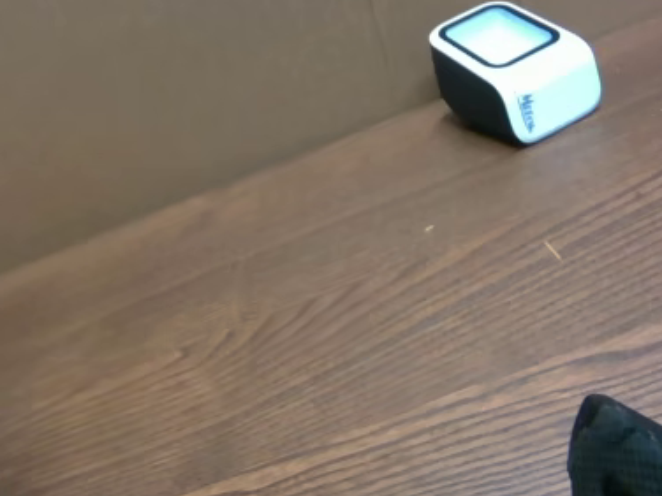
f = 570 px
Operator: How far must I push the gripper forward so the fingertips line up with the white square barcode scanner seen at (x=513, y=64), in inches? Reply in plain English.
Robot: For the fingertips to be even with the white square barcode scanner seen at (x=513, y=64), the arm must advance 15.7 inches.
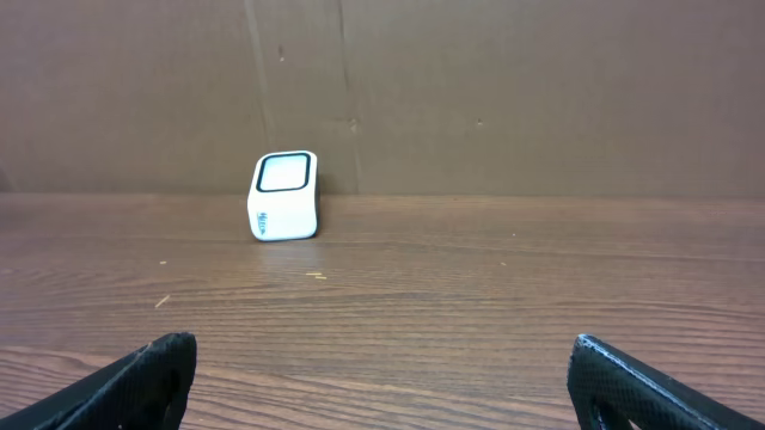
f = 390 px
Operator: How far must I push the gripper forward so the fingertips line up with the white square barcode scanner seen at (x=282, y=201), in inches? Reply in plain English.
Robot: For the fingertips to be even with the white square barcode scanner seen at (x=282, y=201), the arm must advance 15.8 inches.
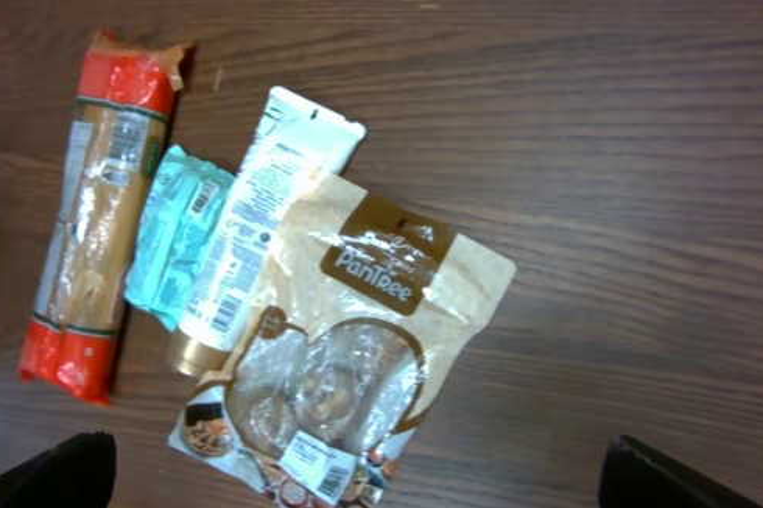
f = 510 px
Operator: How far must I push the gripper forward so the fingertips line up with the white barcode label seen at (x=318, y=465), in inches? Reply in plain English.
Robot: For the fingertips to be even with the white barcode label seen at (x=318, y=465), the arm must advance 7.3 inches.
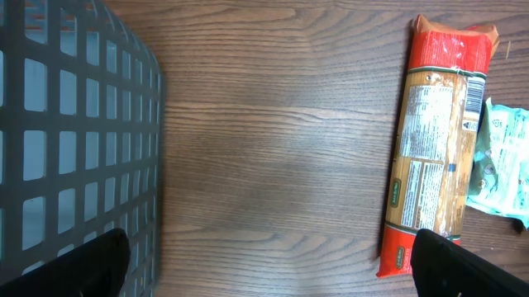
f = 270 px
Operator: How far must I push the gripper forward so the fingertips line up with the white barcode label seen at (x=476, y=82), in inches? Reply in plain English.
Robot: For the fingertips to be even with the white barcode label seen at (x=476, y=82), the arm must advance 8.7 inches.
